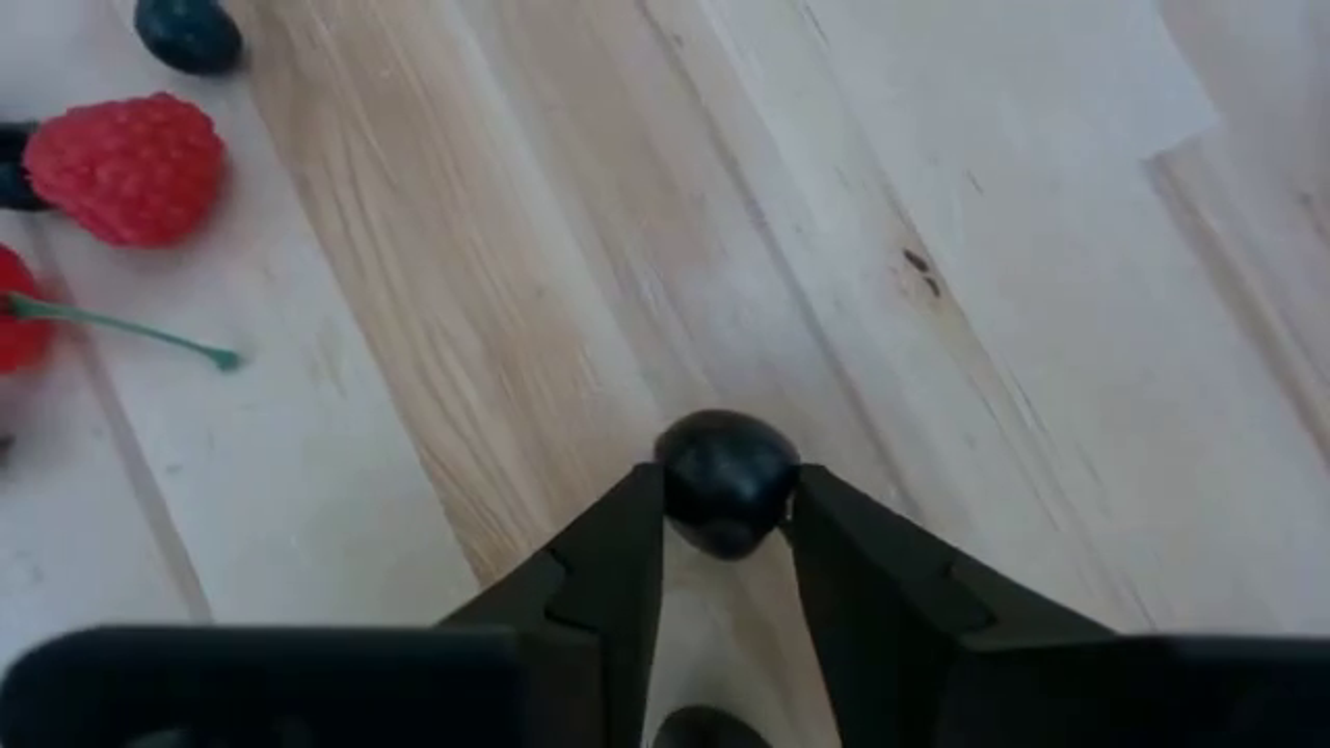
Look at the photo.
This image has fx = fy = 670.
For a person standing opposite the camera and facing it, which side of the raspberry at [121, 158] is the dark round fruit at [728, 458] on from their point of view, right or left?

Left.

If the dark round fruit at [728, 458] is struck on the side facing toward the raspberry, which way does it get knocked from the camera's view, left or right?

Right.

If you read the image row by row starting at the top edge, which of the dark round fruit at [728, 458] or the raspberry comes up first?

The raspberry.

